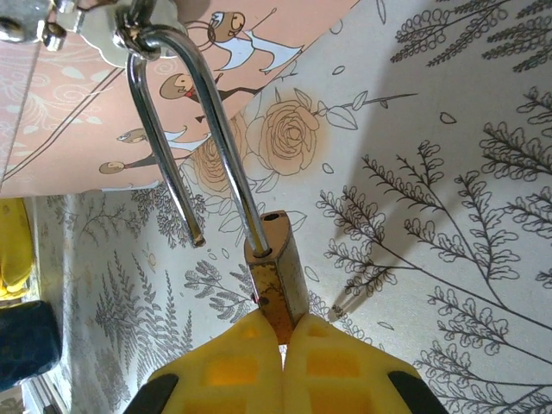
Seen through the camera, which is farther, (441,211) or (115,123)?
(115,123)

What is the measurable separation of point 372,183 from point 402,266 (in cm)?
2.5

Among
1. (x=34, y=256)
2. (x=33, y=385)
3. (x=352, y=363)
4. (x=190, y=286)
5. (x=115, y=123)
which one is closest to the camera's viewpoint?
(x=352, y=363)

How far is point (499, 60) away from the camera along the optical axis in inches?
2.92

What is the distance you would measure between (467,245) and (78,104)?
0.113 meters

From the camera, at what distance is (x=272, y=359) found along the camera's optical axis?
0.068 m

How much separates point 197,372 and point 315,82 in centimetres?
8.8

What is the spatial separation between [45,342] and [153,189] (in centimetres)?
30.3

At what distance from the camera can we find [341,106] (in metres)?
0.103

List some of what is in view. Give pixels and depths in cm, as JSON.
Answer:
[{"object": "bright hasp", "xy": [130, 35], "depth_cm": 6.9}, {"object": "flowered worktop", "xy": [448, 216], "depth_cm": 8.5}, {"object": "padlock", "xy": [278, 274], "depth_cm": 8.0}]

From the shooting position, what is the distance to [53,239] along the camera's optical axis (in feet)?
1.150

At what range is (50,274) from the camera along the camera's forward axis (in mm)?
379

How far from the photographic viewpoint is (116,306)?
0.248 metres

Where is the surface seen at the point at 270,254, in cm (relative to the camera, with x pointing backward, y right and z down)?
(-8.2, -0.2, 1.1)

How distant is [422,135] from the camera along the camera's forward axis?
0.286ft

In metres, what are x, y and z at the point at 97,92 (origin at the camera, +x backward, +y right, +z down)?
(-0.094, -0.051, -0.032)

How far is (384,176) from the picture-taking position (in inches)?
3.76
